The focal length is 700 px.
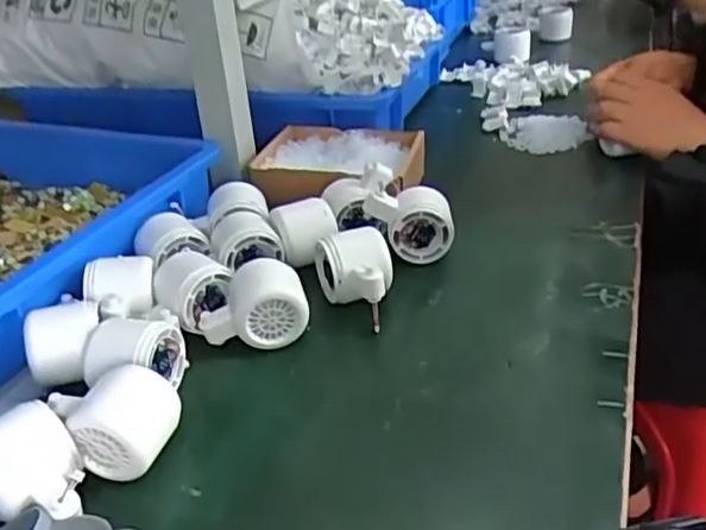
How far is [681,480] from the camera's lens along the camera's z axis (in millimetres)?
1002

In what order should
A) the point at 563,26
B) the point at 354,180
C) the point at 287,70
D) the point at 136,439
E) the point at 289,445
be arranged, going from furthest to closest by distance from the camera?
the point at 563,26
the point at 287,70
the point at 354,180
the point at 289,445
the point at 136,439

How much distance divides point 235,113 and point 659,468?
2.530 ft

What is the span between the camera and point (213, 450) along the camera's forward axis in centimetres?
47.2

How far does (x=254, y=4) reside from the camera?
2.736ft

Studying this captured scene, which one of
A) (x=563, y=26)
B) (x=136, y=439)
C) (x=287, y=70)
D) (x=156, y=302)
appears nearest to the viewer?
(x=136, y=439)

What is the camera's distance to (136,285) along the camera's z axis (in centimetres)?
57.7

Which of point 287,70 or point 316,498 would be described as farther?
point 287,70

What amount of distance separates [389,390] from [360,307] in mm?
99

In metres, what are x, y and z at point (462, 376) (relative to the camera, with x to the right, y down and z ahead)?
(0.081, 0.081, 0.511)

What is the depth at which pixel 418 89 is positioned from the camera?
1170mm

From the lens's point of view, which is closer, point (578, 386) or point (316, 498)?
point (316, 498)

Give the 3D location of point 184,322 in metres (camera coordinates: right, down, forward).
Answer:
(-0.135, 0.046, 0.560)

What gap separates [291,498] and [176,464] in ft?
0.281

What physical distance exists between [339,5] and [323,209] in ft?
1.403

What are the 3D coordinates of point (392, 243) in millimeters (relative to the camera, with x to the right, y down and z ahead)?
(37, -21, 656)

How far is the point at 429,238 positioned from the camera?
0.649 meters

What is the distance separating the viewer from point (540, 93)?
111.2 cm

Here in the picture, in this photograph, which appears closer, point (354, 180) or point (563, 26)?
point (354, 180)

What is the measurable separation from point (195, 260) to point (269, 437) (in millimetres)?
176

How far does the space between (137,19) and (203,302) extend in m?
0.495

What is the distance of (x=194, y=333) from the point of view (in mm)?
568

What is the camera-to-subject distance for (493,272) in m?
0.625
